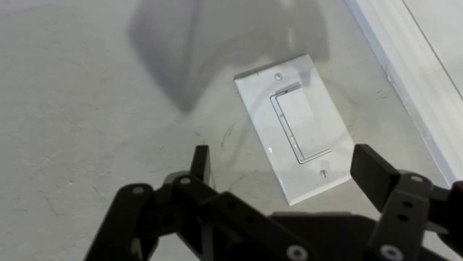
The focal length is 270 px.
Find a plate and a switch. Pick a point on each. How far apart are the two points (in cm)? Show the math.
Plate: at (264, 112), depth ≈ 23.4 cm
Switch: at (296, 128), depth ≈ 23.2 cm
Offset across the image ≈ 3.1 cm
Depth offset = 23.4 - 23.2 = 0.2 cm
Distance = sqrt(offset across the image^2 + depth offset^2) = sqrt(3.1^2 + 0.2^2) = 3.1 cm
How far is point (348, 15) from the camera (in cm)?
27.2
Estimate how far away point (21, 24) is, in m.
0.243
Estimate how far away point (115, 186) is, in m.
0.221
